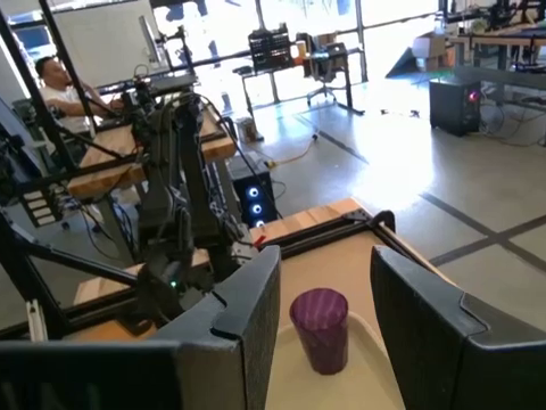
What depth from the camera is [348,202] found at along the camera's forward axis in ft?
2.764

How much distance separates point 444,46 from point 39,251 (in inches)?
132.86

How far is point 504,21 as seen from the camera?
2.196 metres

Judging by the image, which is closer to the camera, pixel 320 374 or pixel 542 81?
pixel 320 374

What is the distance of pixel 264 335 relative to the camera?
0.075 m

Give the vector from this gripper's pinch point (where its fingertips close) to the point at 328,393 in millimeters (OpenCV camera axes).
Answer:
(56, 234, 377)

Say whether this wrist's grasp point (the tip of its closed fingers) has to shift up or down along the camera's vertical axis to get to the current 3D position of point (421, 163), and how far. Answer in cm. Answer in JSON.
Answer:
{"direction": "up", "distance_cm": 26.7}

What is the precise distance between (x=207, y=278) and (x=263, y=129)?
235.2 cm

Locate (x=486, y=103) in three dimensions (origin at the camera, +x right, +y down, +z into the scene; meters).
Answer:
(1.508, -0.719, 2.467)

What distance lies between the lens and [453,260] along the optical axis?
57.28 inches

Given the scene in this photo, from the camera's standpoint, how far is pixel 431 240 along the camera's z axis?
1.572 metres

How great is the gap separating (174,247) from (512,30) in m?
2.477

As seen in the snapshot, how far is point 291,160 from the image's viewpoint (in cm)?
242.0

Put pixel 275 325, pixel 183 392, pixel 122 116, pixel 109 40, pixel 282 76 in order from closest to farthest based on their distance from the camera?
1. pixel 183 392
2. pixel 275 325
3. pixel 122 116
4. pixel 109 40
5. pixel 282 76

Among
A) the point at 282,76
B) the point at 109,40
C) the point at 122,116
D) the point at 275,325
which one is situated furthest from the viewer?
the point at 282,76

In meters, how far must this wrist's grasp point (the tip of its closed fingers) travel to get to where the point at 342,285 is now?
0.564

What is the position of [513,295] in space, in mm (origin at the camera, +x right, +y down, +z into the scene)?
(872, 328, 1255)

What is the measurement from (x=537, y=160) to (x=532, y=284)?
1.022 m

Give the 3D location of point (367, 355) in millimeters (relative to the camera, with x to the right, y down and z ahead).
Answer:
(136, 215, 511)

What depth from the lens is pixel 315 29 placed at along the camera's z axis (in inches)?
106.83

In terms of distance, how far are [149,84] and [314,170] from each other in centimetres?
106.8

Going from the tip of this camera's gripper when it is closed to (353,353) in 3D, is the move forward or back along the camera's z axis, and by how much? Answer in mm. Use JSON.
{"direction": "forward", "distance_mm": 418}

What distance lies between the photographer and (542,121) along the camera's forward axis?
229.5 cm

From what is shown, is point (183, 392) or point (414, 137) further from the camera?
point (414, 137)

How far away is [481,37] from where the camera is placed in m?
2.100

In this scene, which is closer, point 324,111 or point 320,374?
point 320,374

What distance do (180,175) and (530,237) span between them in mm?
1544
